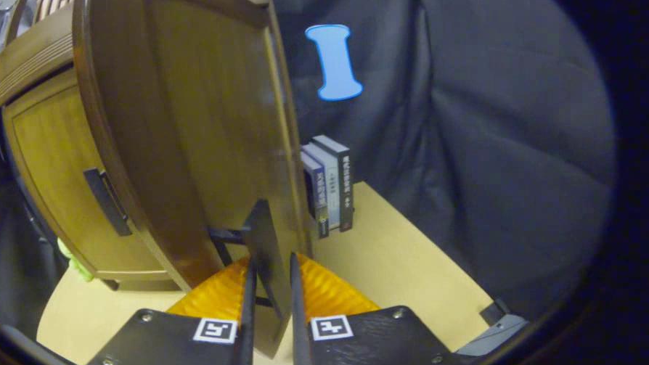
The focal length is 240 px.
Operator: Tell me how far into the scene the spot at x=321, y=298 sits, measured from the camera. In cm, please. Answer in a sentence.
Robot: The distance from the camera to the spot at x=321, y=298 is 9.5 cm.
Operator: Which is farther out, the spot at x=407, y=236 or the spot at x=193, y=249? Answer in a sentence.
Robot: Of the pair the spot at x=407, y=236 and the spot at x=193, y=249, the one farther out is the spot at x=407, y=236.
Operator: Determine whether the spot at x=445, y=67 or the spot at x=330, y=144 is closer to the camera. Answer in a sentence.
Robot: Of the spot at x=445, y=67 and the spot at x=330, y=144, the shallower in depth is the spot at x=330, y=144.
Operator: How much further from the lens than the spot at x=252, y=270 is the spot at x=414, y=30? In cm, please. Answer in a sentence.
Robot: The front-to-back separation from the spot at x=252, y=270 back to the spot at x=414, y=30 is 61.7 cm.
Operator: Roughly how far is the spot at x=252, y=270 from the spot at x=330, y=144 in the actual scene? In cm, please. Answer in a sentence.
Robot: The segment joining the spot at x=252, y=270 and the spot at x=330, y=144 has a length of 55.4 cm.
